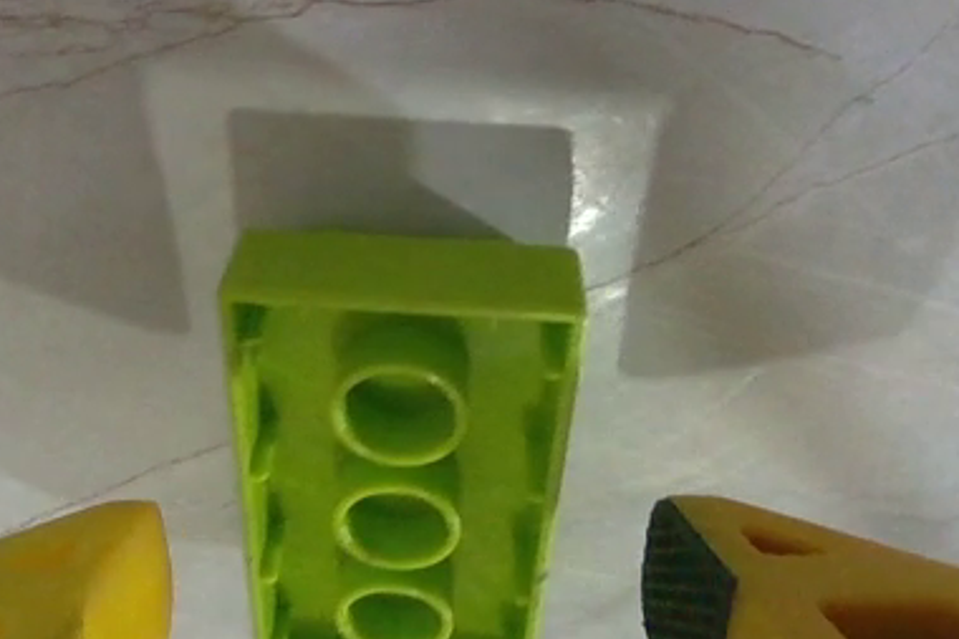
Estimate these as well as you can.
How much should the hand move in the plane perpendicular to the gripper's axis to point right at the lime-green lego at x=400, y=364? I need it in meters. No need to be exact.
0.00 metres to the left, then 0.02 metres up
